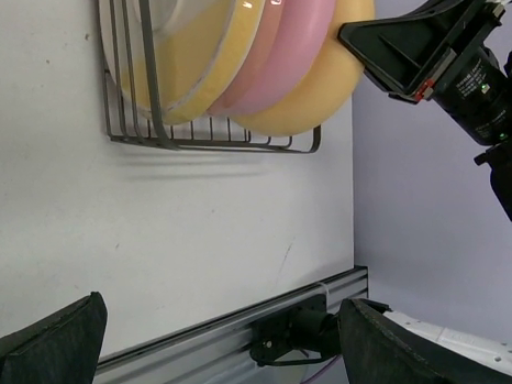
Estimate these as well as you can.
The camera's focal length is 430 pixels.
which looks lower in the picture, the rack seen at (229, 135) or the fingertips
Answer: the fingertips
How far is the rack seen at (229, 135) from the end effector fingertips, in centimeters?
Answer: 43.1 cm
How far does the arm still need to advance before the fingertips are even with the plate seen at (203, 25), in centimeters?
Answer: 21.1 cm
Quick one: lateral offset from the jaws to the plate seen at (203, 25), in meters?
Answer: left by 0.019 m
